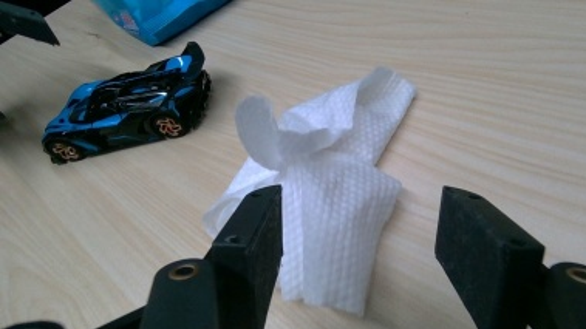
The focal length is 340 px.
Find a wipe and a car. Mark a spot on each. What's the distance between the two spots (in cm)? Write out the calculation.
Wipe: at (314, 150), depth ≈ 16.7 cm
Car: at (138, 108), depth ≈ 23.5 cm
Difference across the image ≈ 13.1 cm
Depth difference = 23.5 - 16.7 = 6.8 cm
Total distance = √(difference across the image² + depth difference²) = √(13.1² + 6.8²) = 14.8 cm
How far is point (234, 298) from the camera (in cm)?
7.2
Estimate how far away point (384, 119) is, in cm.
19.2
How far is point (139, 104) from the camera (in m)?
0.24
